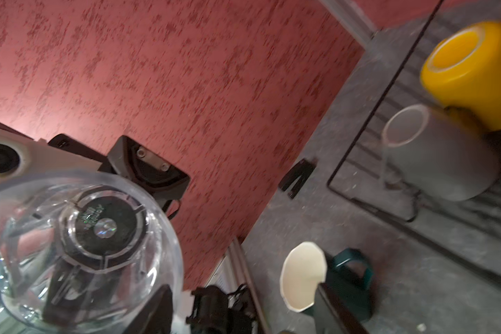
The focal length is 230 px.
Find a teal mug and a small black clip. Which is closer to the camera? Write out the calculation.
Teal mug: at (312, 267), depth ≈ 34.6 cm
Small black clip: at (300, 172), depth ≈ 60.2 cm
Depths: 34.6 < 60.2
Closer: teal mug
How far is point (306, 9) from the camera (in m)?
0.670
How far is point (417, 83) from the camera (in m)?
0.451
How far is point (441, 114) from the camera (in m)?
0.258
